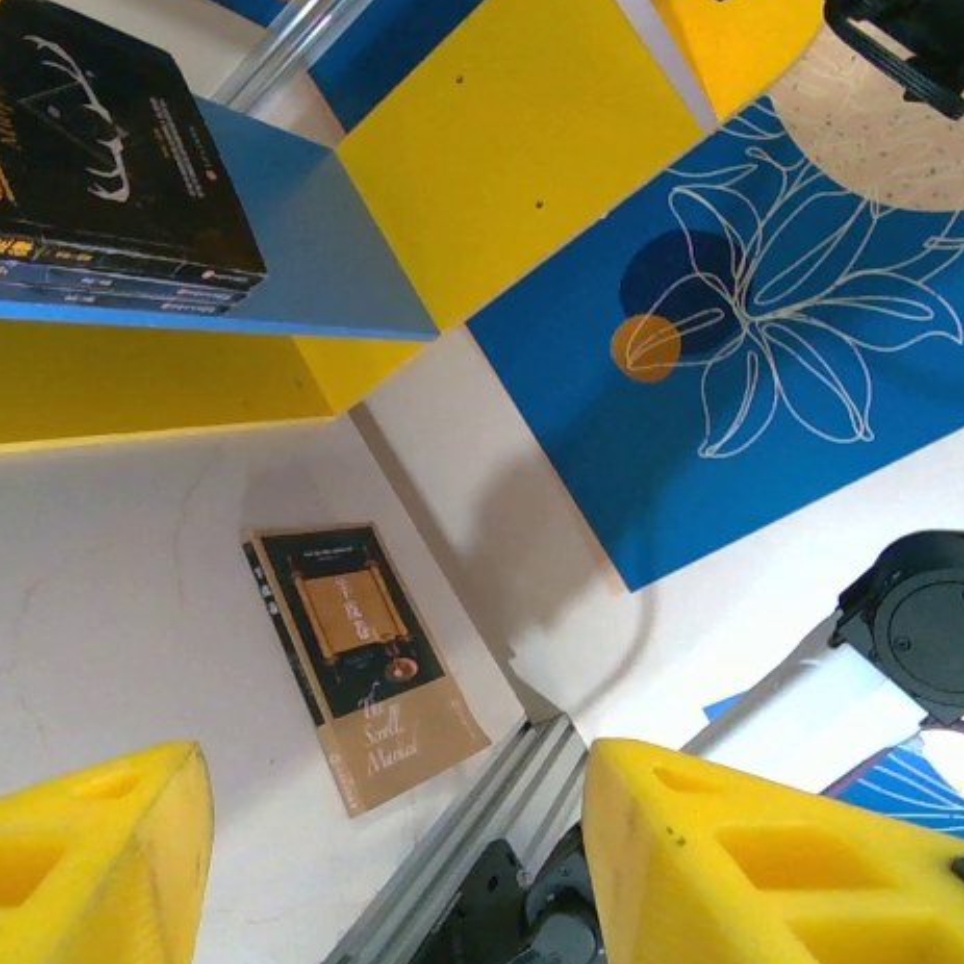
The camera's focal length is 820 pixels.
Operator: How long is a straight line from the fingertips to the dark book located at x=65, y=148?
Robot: 34.8 centimetres
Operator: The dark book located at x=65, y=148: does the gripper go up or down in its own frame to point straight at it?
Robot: up
